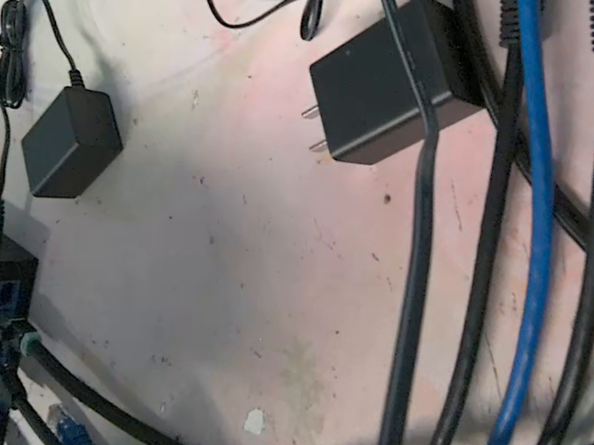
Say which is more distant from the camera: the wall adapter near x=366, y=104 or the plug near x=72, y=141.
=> The plug.
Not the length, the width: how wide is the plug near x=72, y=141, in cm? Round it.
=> About 4cm, judging by the image.
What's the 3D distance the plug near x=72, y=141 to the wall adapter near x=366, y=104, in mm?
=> It's about 178mm.
